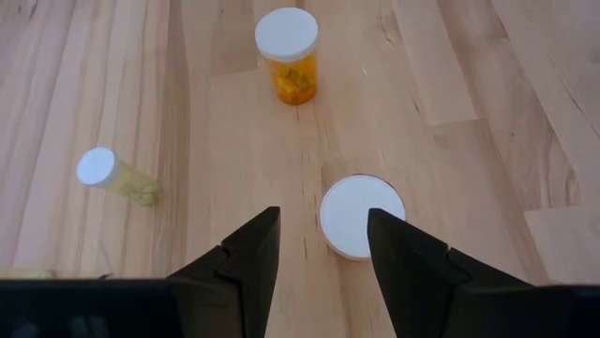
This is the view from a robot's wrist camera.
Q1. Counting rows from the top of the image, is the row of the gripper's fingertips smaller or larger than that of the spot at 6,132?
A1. Larger.

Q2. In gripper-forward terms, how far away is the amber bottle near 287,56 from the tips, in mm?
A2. 126 mm.

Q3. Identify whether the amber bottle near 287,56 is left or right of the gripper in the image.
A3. Left.

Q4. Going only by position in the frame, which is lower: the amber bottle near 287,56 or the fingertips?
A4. The fingertips.

